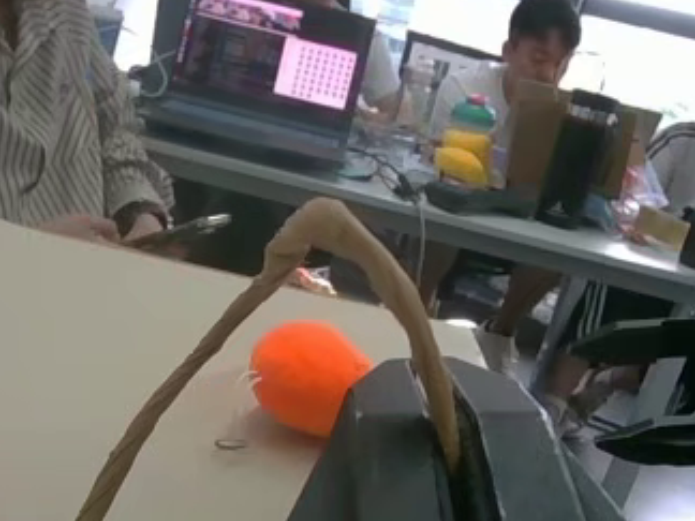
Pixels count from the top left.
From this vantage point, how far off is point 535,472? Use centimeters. About 6.9 cm from the camera.
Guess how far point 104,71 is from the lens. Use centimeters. Around 117.5 cm.
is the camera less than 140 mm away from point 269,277 yes
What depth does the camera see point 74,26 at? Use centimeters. Approximately 109.0 cm.
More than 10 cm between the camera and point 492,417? no
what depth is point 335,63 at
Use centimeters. Close to 159.5 cm.
